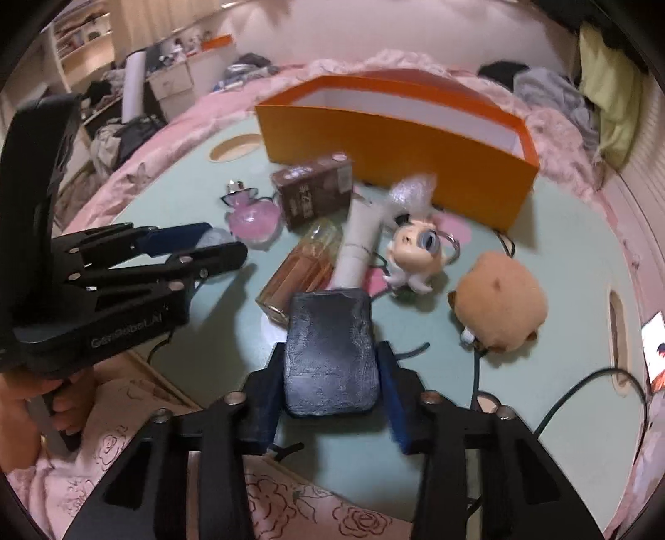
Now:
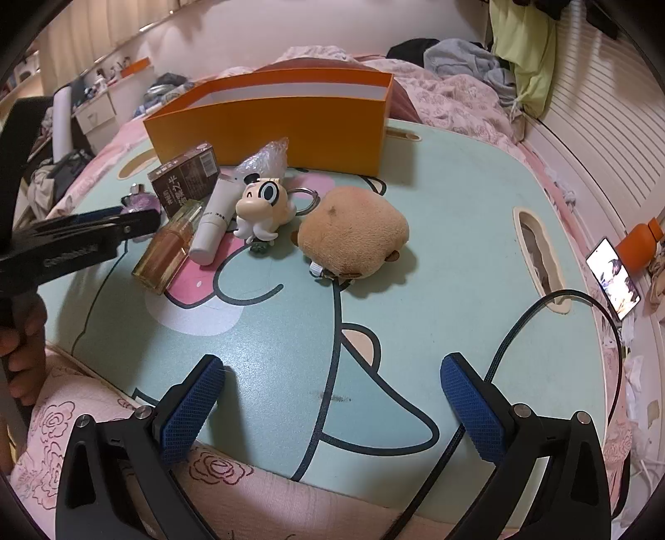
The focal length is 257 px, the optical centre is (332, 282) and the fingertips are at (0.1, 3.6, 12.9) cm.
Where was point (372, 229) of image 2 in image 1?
[527, 310]
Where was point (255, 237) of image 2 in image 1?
[407, 286]
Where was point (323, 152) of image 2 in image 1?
[463, 197]
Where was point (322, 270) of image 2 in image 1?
[473, 339]
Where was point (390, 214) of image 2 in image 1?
[540, 296]
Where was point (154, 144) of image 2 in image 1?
[263, 136]
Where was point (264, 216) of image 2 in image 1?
[425, 269]
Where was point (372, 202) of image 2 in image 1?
[528, 280]
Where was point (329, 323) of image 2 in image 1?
[468, 390]
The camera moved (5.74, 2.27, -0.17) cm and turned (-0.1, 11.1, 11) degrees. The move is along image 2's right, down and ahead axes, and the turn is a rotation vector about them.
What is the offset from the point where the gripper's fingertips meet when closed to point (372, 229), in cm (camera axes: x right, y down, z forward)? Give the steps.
In image 1: (527, 310)
Lens distortion: too large to triangulate
Estimated depth ~ 12.0 cm
Right of the camera = (x - centre x) * depth / focal length = (372 - 332) * 12.0 / 257 = 1.9 cm
Down from the camera = (y - centre y) * depth / focal length = (229 - 282) * 12.0 / 257 = -2.5 cm
From the fingertips = (right, down, depth) - fingertips = (1.9, -2.5, 12.0) - (0.1, 3.6, 12.9) = (1.8, -6.1, -0.9) cm
Between the fingers? no
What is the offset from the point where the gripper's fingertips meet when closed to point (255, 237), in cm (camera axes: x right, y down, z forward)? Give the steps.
In image 1: (407, 286)
Lens distortion: small
With the camera's turn undone = (407, 286) rotated by (0.1, -11.1, -11) degrees = (355, 276)
Shift in x = 355 - 255 = 100 px
Pixels from centre = 355 - 332 = 23 px
Depth = (focal length * move right - pixels from centre * move ahead) / shift = (257 * 5.74 - 23 * (-0.17)) / 100 = (1475.18 - (-3.91)) / 100 = 1479.09 / 100 = 14.8 cm
Right of the camera ~ -4.7 cm
Down from the camera ~ -2.7 cm
From the fingertips = (right, down, depth) - fingertips = (-4.7, -2.7, 14.8) - (0.1, 3.6, 12.9) = (-4.8, -6.3, 1.9) cm
Between the fingers? no
